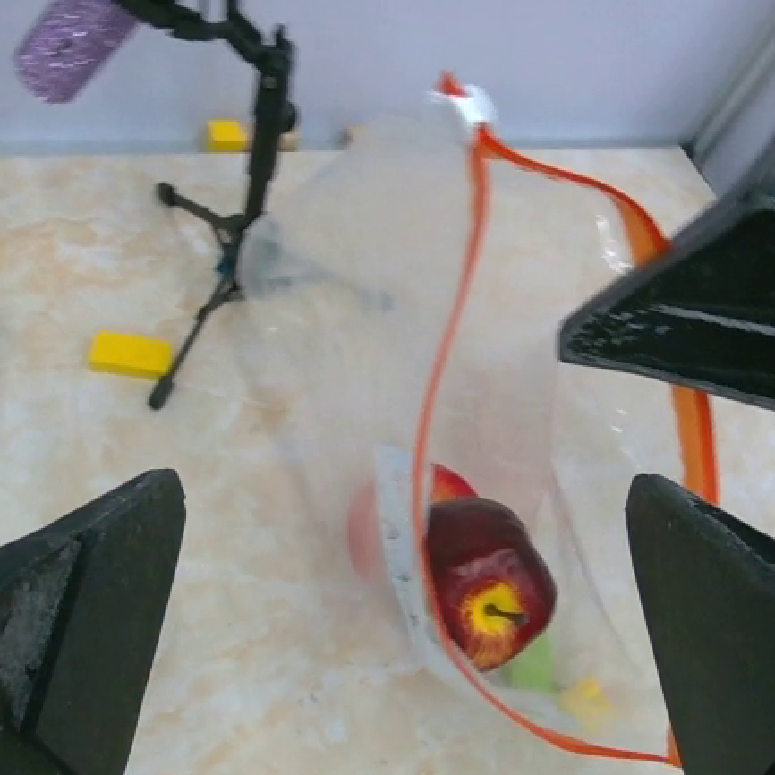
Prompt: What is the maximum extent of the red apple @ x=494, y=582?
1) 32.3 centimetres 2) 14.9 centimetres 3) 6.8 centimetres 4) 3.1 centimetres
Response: 3

